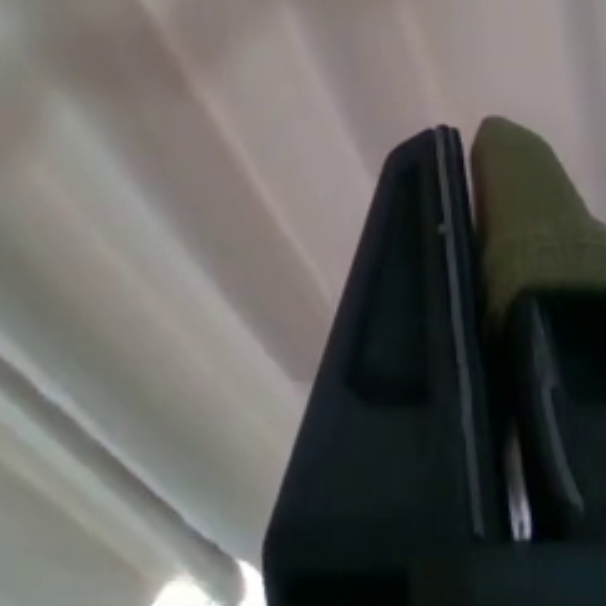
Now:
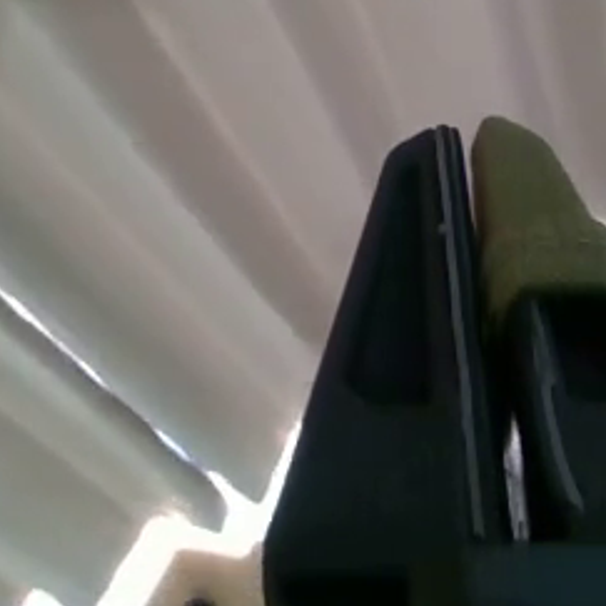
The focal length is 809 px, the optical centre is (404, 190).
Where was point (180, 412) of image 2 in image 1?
[201, 497]
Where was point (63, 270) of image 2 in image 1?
[92, 354]
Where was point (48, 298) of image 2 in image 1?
[73, 381]
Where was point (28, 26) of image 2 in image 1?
[74, 117]
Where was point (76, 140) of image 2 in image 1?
[116, 230]
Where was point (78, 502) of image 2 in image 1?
[88, 571]
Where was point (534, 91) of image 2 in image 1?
out of view
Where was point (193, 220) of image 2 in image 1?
[233, 316]
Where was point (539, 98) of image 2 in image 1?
out of view
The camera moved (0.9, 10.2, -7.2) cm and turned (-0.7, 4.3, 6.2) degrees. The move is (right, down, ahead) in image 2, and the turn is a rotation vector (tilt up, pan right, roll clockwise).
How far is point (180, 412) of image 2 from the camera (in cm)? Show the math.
Same point in image 1: (201, 497)
Lens distortion: small
Corrected for the turn = (201, 497) rotated by (0.7, -4.3, -6.2) degrees = (171, 516)
Shift in y = 516 - 412 = 104 px
Pixels from centre = 516 - 190 = 326 px
Depth = (focal length * move down - pixels from centre * move ahead) / shift = (809 * 10.2 - 326 * (-7.2)) / 104 = (8251.8 - (-2347.2)) / 104 = 10599 / 104 = 101.9 cm
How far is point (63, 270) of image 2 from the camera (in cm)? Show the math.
Same point in image 1: (92, 354)
Lens distortion: small
Corrected for the turn = (92, 354) rotated by (0.7, -4.3, -6.2) degrees = (41, 386)
Shift in y = 386 - 270 = 116 px
Pixels from centre = 386 - 190 = 196 px
Depth = (focal length * move down - pixels from centre * move ahead) / shift = (809 * 10.2 - 196 * (-7.2)) / 116 = (8251.8 - (-1411.2)) / 116 = 9663 / 116 = 83.3 cm
